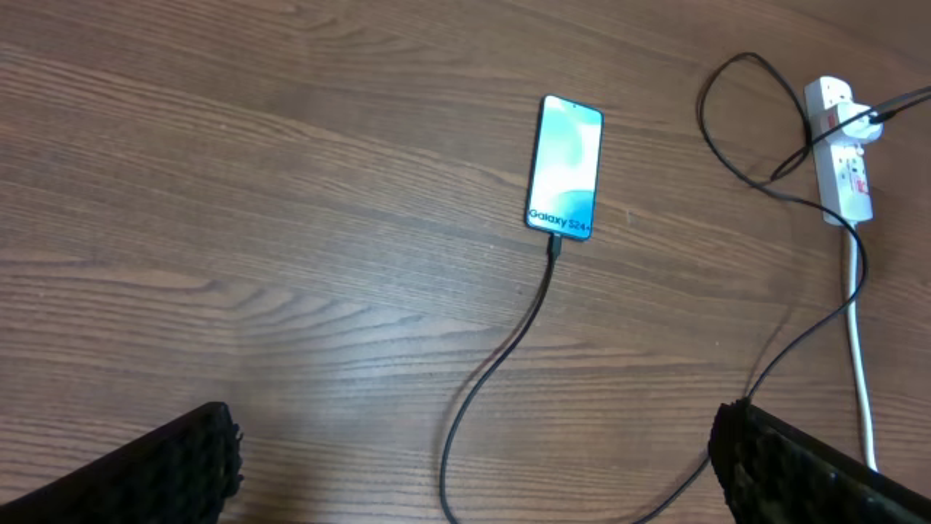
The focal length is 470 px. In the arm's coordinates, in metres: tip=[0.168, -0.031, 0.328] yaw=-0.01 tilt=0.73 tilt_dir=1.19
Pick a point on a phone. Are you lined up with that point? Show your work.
Phone: pixel (563, 184)
Spot straight below the gripper: (342, 379)
Error right in the picture ≈ 0.216 m
Error up in the picture ≈ 0.204 m
Picture right, in the arm's axes = (cos(yaw), sin(yaw)) = (cos(-0.01), sin(-0.01)) = (1.000, -0.010)
Picture up, in the arm's axes = (-sin(yaw), cos(yaw)) = (0.010, 1.000)
Move = error right * picture right + error up * picture up = 0.216 * (1.000, -0.010) + 0.204 * (0.010, 1.000) = (0.218, 0.202) m
Goal = tip + move = (0.168, -0.031) + (0.218, 0.202) = (0.386, 0.171) m
Distance to move = sqrt(0.218^2 + 0.202^2) = 0.297 m
Lined up (within 0.02 m)? 0.297 >= 0.02, so no
